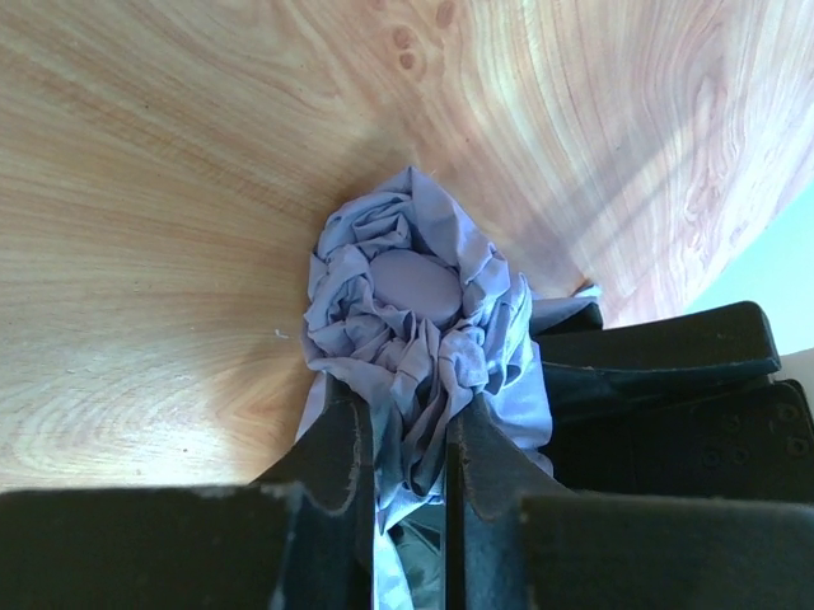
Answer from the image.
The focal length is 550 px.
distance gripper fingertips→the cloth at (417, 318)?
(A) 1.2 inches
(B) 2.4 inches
A
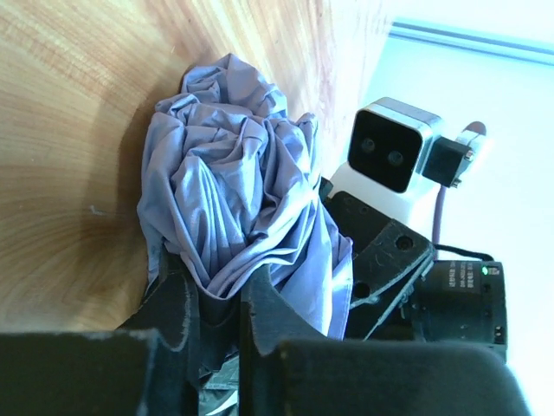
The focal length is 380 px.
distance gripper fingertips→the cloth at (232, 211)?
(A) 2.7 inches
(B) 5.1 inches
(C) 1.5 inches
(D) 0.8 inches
C
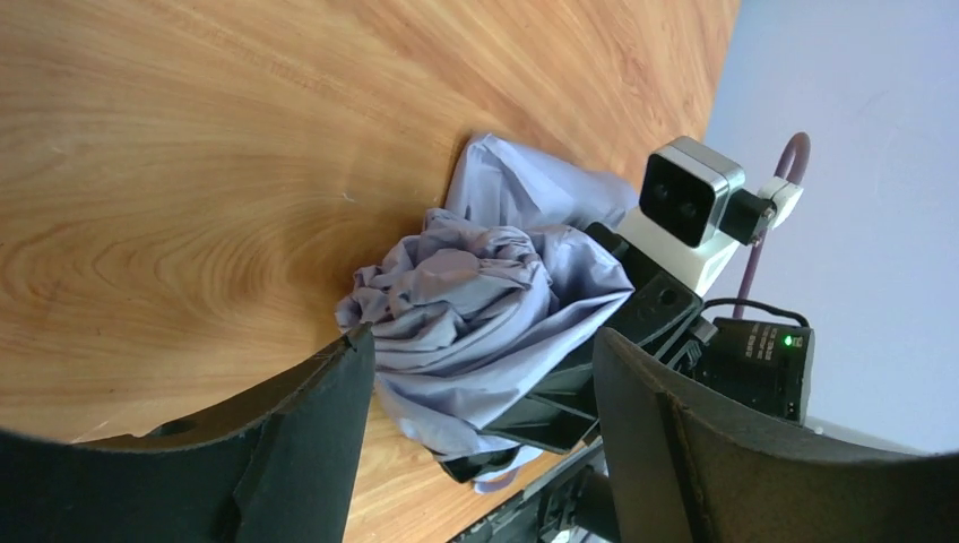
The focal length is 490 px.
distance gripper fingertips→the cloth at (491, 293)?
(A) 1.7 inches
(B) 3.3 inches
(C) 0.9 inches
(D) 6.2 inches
C
